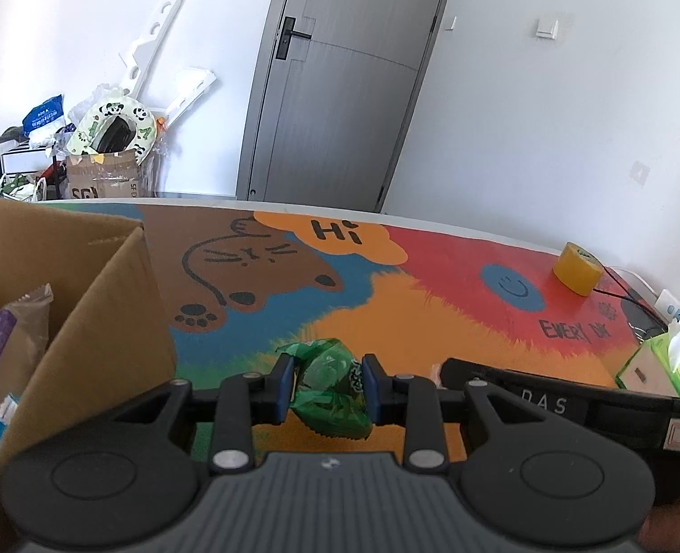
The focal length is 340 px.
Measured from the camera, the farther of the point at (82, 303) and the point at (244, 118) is the point at (244, 118).
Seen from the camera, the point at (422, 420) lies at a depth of 8 centimeters.
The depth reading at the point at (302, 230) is 33 centimeters.
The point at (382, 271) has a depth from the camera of 31 centimeters.
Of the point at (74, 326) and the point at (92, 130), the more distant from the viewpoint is the point at (92, 130).
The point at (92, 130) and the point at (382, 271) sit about 139 centimeters from each other.
